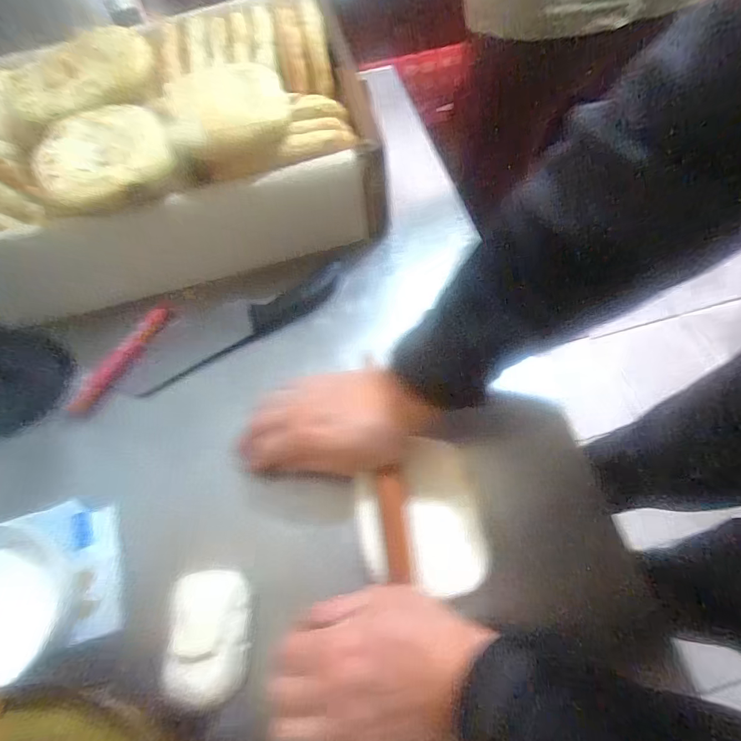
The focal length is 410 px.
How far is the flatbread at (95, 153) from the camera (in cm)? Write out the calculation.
Edge pixels: (30, 163), (178, 163)
Real size ~ 13.3 cm
Size in the image = 178 - 30 = 148 px
Depth = focal length * real size / size in the image = 410 * 13.3 / 148 = 36.8 cm
